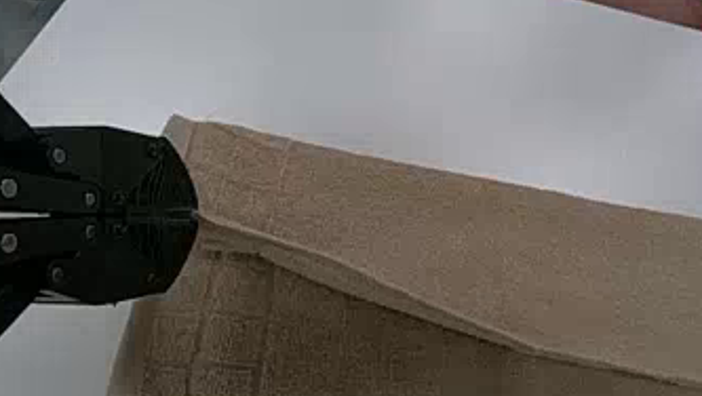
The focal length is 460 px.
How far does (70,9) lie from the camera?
0.366 m

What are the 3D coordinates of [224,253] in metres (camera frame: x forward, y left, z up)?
(0.259, 0.072, -0.032)

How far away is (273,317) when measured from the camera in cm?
24.5

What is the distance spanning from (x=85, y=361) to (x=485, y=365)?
0.207m

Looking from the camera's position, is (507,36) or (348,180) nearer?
(348,180)

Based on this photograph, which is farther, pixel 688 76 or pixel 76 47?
pixel 688 76

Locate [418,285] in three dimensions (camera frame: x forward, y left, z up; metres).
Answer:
(0.274, -0.041, -0.053)

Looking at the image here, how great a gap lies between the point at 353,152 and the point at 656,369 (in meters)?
0.239

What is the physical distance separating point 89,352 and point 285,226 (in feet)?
0.398

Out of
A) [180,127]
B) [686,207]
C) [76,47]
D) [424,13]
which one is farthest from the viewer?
[424,13]

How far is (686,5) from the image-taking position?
9.681ft

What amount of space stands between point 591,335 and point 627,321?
0.112ft

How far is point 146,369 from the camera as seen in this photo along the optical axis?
8.48 inches

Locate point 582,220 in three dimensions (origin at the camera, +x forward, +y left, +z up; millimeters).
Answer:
(340, -173, -17)

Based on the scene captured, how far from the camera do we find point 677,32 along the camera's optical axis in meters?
0.605

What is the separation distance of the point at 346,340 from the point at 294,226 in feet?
0.251

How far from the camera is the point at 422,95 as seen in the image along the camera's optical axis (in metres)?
0.397

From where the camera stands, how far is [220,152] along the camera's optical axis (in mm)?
299

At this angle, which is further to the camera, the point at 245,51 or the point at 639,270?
the point at 245,51

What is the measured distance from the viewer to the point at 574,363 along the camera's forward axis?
266 mm

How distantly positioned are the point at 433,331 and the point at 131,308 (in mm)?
164

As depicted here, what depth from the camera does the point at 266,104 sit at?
0.348 m

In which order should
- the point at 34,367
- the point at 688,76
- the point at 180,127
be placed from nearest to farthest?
the point at 34,367 → the point at 180,127 → the point at 688,76
